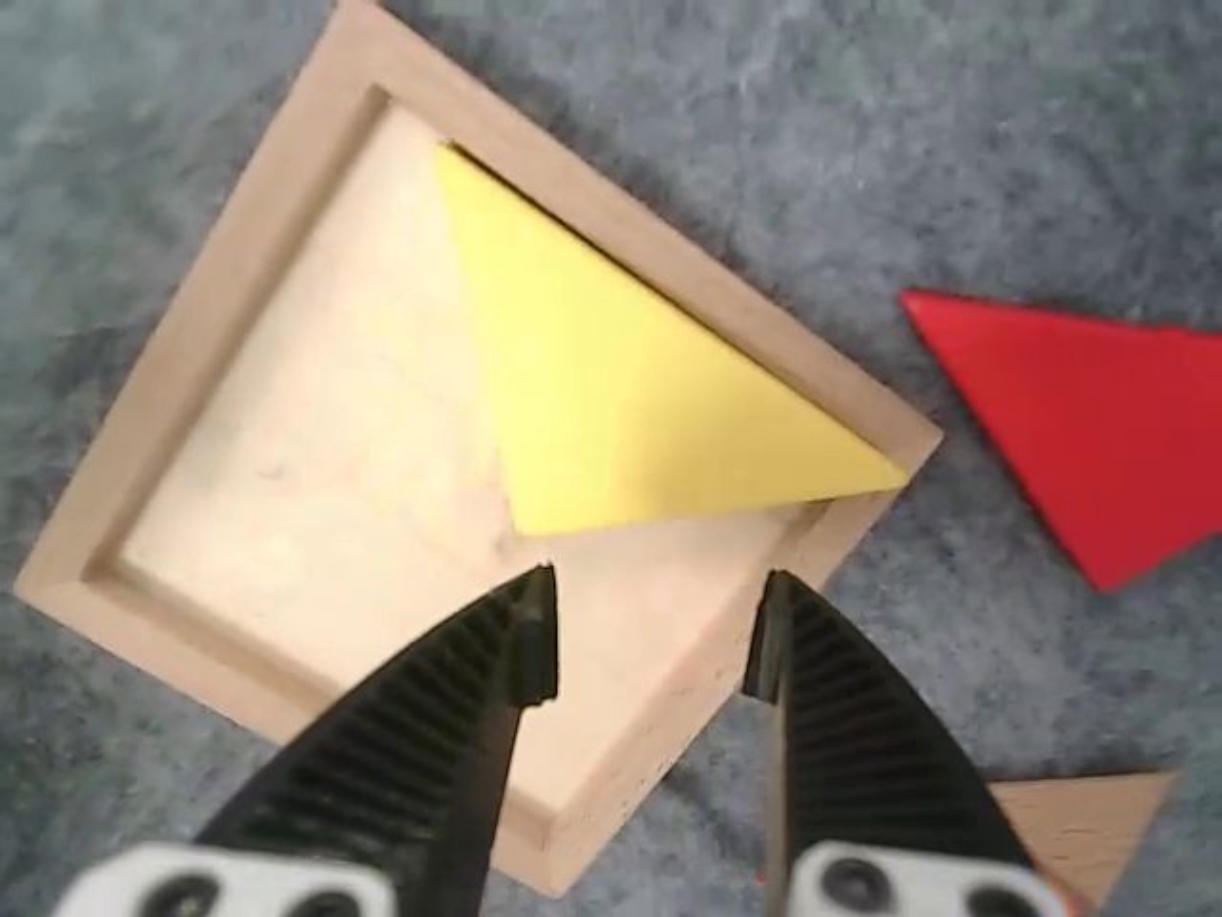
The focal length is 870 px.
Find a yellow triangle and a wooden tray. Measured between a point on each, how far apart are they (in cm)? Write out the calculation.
Yellow triangle: at (613, 400), depth: about 15.5 cm
Wooden tray: at (230, 287), depth: about 15.4 cm
Gap in the image plane: about 7.0 cm
Depth gap = 15.5 - 15.4 = 0.1 cm
Straight-line distance = sqrt(gap in the image plane^2 + depth gap^2) = sqrt(7.0^2 + 0.1^2) = 7.0 cm
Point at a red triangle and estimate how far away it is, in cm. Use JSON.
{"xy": [1089, 430], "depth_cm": 15.7}
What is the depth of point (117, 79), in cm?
14.9
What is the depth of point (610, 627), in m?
0.17
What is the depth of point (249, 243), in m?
0.15
